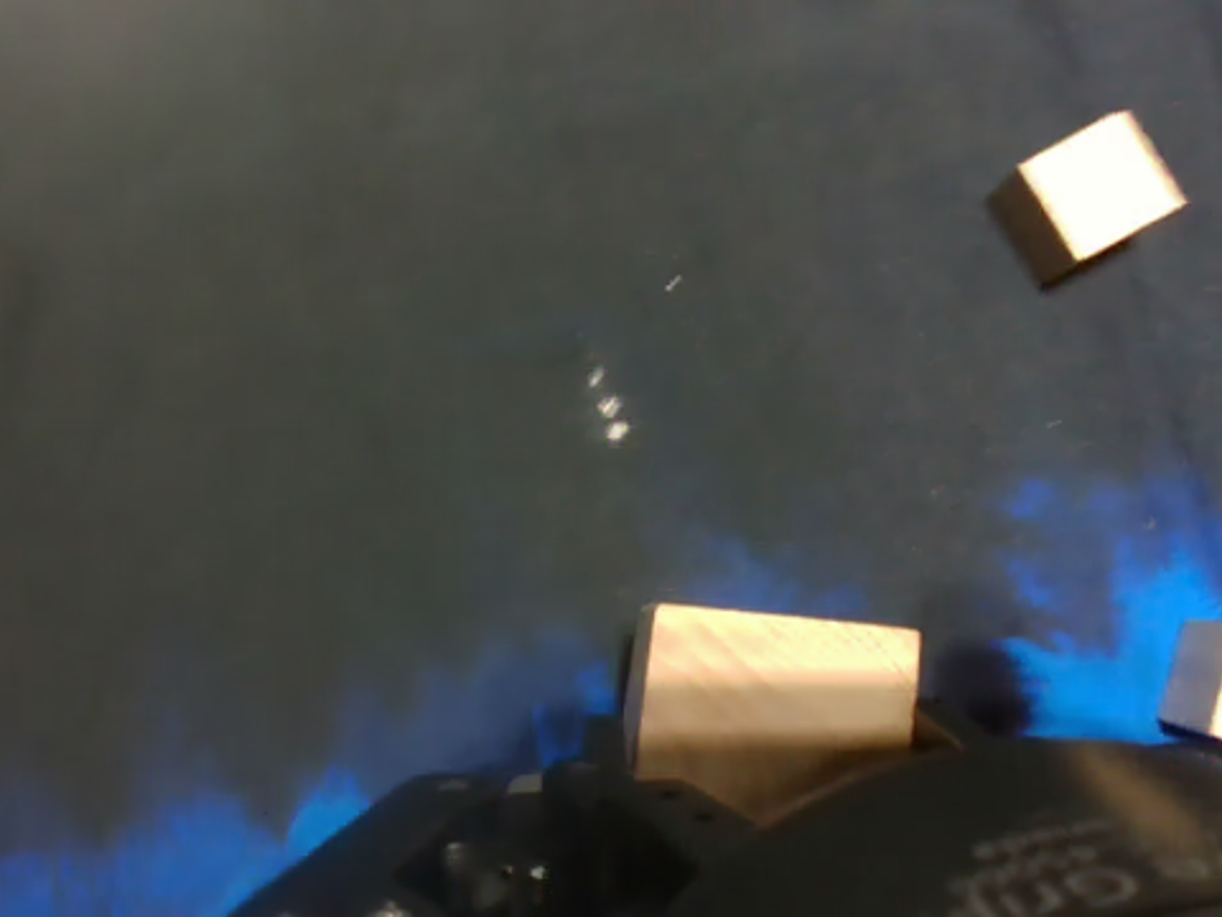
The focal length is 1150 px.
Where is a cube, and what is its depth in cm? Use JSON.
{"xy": [1093, 189], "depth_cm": 30.3}
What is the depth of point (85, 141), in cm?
34.0
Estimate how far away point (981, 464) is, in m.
0.325
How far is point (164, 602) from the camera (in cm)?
32.6
